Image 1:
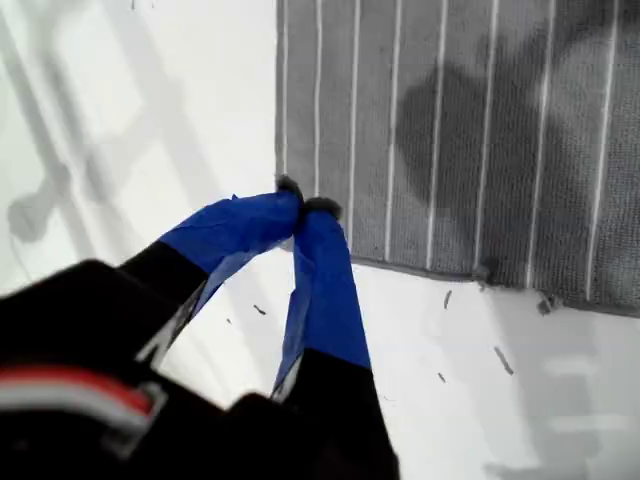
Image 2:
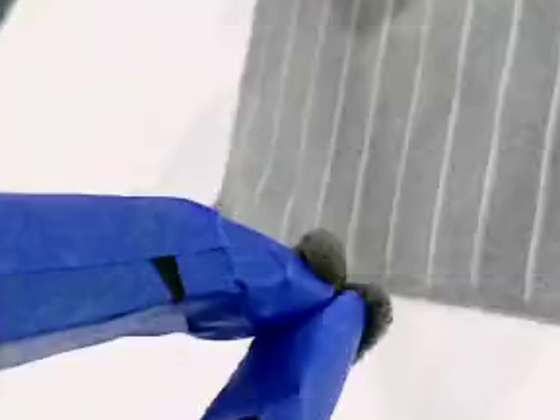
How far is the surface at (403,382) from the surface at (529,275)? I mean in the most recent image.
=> Around 2.7 inches
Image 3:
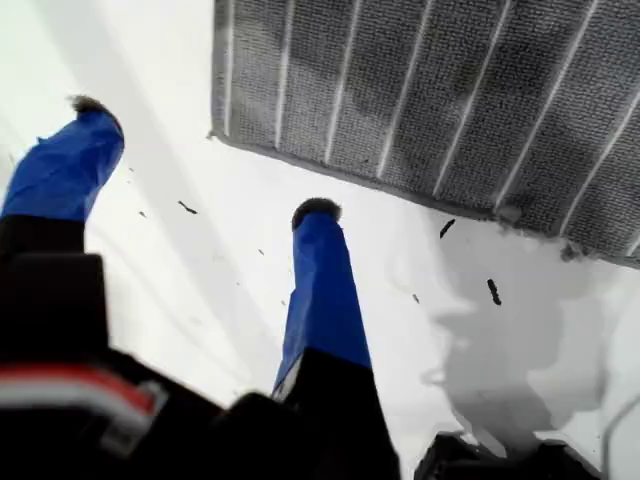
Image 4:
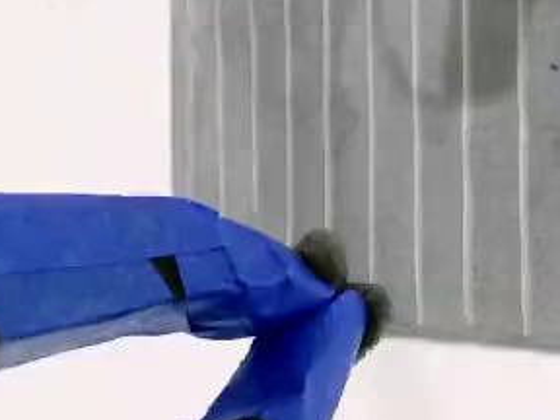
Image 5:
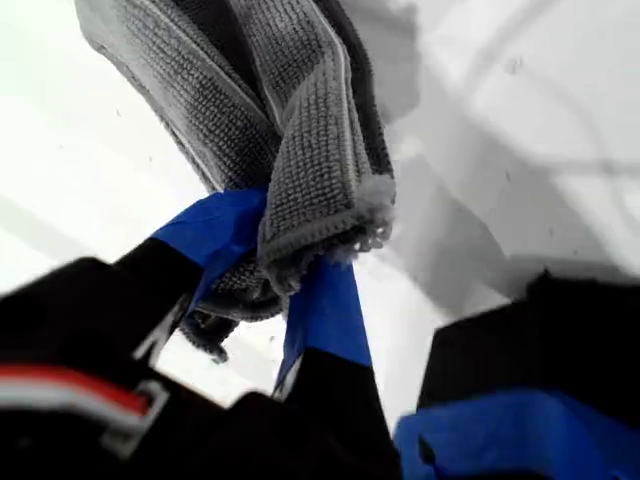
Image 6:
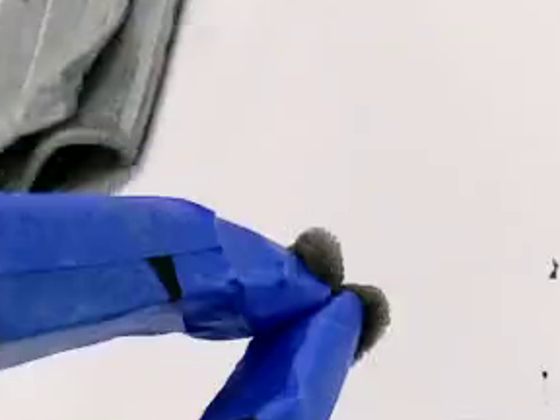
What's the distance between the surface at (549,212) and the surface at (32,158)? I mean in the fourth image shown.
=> Around 16.5 inches
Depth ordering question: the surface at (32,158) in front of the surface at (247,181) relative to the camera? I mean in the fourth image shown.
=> No
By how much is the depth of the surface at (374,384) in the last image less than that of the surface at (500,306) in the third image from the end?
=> 4.3 inches
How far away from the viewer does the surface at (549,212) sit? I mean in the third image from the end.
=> Around 11.1 inches
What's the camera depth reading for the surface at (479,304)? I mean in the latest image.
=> Around 6.9 inches
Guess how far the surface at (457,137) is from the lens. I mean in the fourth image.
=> Around 12.4 inches
